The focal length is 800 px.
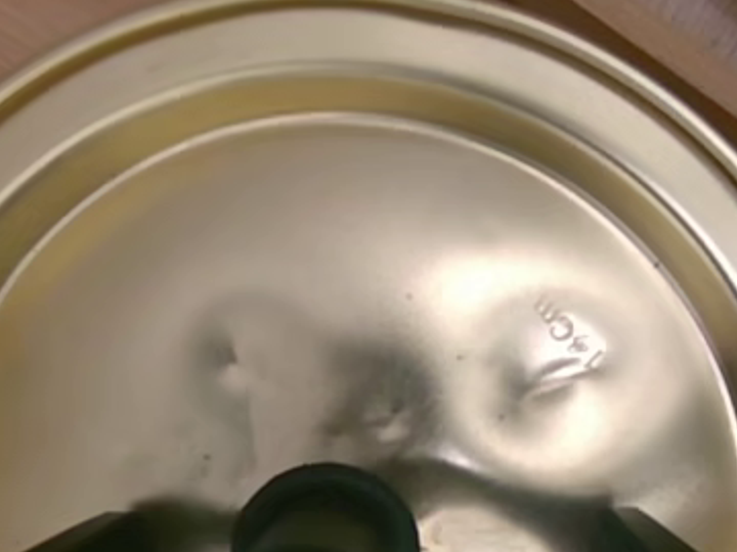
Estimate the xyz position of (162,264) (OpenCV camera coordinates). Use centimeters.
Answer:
(-3.3, -0.2, 13.6)

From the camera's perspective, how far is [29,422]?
0.461ft

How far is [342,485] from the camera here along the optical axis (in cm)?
12.6

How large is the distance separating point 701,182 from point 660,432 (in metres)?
0.039

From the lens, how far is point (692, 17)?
0.173 metres

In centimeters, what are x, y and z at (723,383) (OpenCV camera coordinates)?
(5.5, 1.7, 11.9)

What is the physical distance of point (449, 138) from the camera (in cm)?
12.3

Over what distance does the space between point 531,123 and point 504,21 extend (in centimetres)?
1.5

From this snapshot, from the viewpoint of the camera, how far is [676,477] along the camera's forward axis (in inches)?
4.72

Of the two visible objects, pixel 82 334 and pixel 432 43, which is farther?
pixel 82 334

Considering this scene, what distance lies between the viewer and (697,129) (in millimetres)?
113

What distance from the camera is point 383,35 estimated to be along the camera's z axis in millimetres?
118

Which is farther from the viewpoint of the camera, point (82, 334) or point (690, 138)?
point (82, 334)

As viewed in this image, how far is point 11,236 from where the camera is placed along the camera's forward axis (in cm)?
13.3

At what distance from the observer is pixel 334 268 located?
13.2 cm

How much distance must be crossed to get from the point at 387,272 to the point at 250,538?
0.047 metres

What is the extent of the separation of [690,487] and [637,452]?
1.1cm

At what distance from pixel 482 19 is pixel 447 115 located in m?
0.014

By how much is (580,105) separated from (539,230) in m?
0.019

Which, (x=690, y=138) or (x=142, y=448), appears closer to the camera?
(x=690, y=138)

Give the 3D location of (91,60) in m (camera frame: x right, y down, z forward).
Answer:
(-0.040, -0.031, 0.122)
